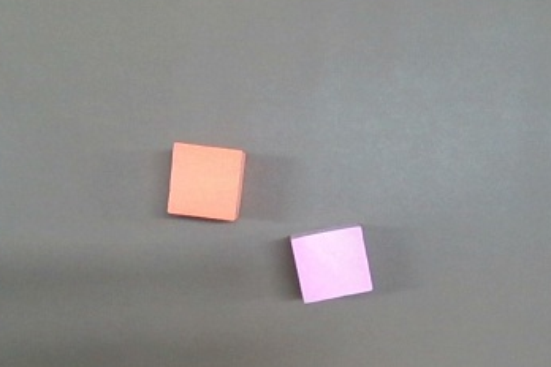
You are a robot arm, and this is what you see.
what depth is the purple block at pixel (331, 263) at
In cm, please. 54.0 centimeters.
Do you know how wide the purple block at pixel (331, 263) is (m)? 0.061 meters.
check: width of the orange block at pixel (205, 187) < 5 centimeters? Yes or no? No.
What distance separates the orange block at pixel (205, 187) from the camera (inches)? 20.9 inches.
